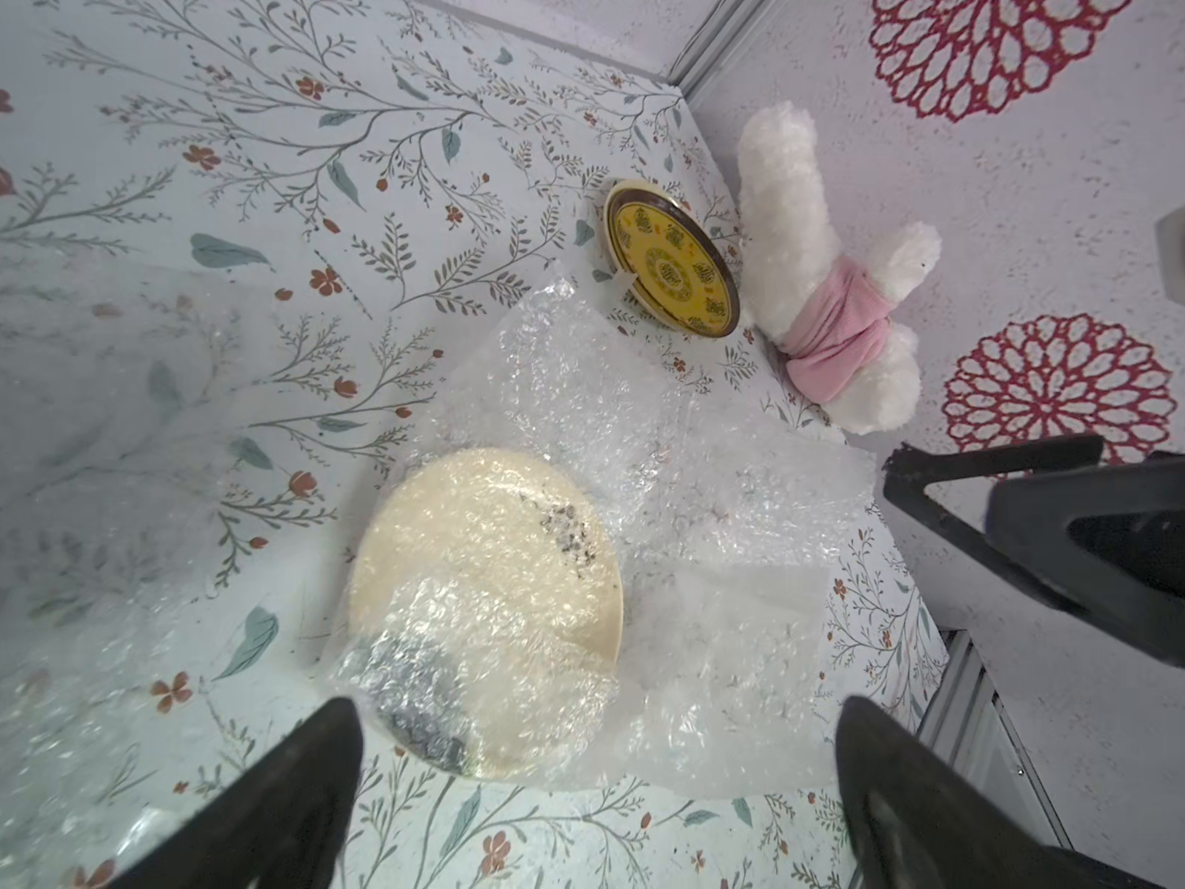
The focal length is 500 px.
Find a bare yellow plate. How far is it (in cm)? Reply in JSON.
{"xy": [672, 257], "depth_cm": 46.5}
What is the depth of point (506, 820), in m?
0.239
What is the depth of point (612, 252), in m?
0.408
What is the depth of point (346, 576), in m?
0.232
